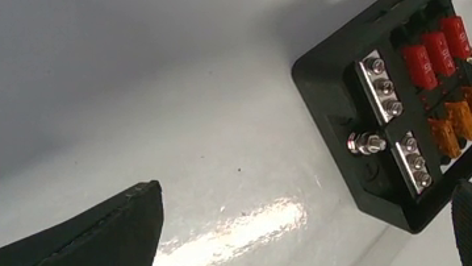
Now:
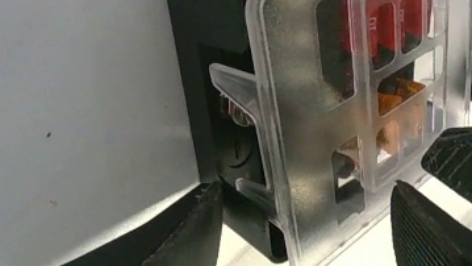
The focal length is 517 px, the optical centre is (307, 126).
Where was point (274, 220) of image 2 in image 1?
moved
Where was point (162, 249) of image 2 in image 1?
on the gripper
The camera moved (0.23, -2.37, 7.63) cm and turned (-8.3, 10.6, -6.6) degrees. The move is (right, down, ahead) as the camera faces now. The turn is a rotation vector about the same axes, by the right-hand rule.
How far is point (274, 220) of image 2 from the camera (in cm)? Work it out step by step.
In image 1: it moved, so can't triangulate
Depth: about 13.0 cm
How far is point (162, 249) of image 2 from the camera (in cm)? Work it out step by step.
In image 1: it moves with the camera, so can't triangulate
Depth: about 10.1 cm
